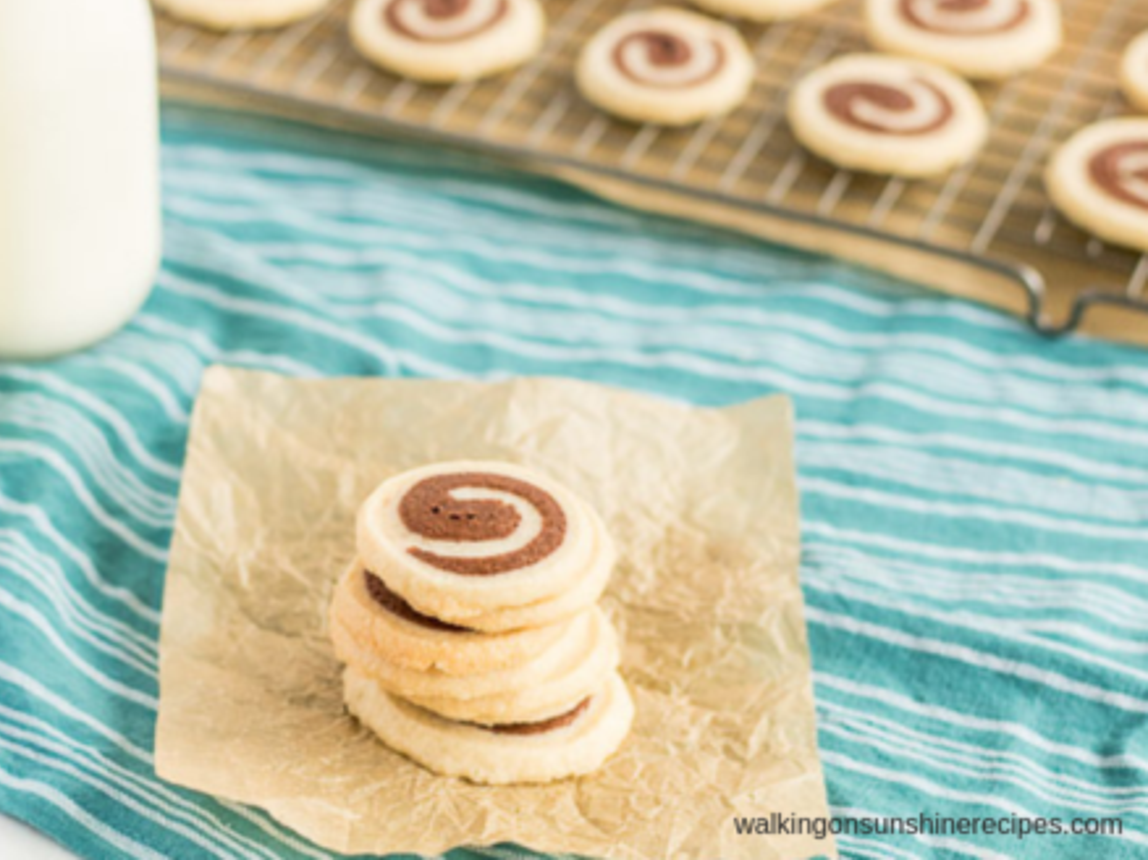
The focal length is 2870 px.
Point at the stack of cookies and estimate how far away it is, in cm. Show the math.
Position in the image: (483, 625)
Opposite edges: (420, 468), (546, 780)
Size in the image = √((546 - 420)² + (780 - 468)²) = 336 px
True size ≈ 6.4 cm
Distance = focal length · true size / size in the image = 2870 · 6.4 / 336 = 54.7 cm
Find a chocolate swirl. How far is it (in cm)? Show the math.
Position in the image: (480, 523)
Opposite edges: (399, 515), (564, 530)
Size in the image = √((564 - 399)² + (530 - 515)²) = 166 px
True size ≈ 3.2 cm
Distance = focal length · true size / size in the image = 2870 · 3.2 / 166 = 55.3 cm
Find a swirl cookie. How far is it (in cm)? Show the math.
Position in the image: (501, 740)
Opposite edges: (352, 714), (622, 743)
Size in the image = √((622 - 352)² + (743 - 714)²) = 272 px
True size ≈ 5.2 cm
Distance = focal length · true size / size in the image = 2870 · 5.2 / 272 = 54.9 cm
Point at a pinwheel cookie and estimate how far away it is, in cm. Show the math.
Position in the image: (963, 17)
Opposite edges: (866, 3), (1060, 30)
Size in the image = √((1060 - 866)² + (30 - 3)²) = 196 px
True size ≈ 5.5 cm
Distance = focal length · true size / size in the image = 2870 · 5.5 / 196 = 80.5 cm
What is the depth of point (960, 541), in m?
0.63
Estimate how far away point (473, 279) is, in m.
0.72
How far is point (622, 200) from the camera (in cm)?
75.3
